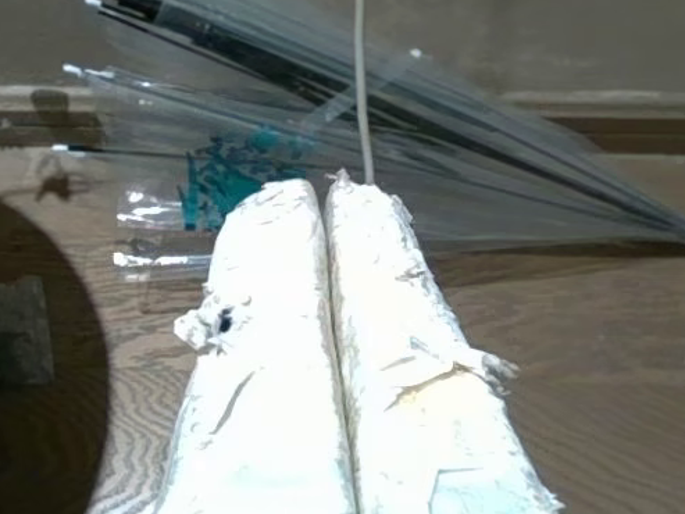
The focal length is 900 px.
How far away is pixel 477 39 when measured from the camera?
0.776 metres

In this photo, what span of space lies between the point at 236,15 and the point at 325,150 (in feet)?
0.402

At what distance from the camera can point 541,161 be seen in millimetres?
758

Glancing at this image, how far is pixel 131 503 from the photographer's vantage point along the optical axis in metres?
0.727

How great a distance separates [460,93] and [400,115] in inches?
2.23

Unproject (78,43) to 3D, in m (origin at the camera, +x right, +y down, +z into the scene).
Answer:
(-0.232, -0.188, 0.770)

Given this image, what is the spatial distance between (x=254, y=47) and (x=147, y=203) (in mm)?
163

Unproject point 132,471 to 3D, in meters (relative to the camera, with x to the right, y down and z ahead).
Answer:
(-0.176, 0.181, 0.738)

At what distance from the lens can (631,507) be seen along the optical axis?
2.486 feet

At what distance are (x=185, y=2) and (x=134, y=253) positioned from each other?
0.744 feet

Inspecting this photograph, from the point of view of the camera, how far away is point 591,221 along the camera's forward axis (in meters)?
0.810

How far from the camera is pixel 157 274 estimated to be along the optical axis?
822 millimetres

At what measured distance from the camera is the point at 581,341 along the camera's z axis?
0.819 metres

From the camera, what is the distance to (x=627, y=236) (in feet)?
2.718

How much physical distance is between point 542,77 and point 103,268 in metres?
0.440

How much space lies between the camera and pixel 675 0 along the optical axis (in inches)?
29.02

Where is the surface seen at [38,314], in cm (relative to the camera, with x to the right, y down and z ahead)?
(-28.0, 5.3, 80.0)
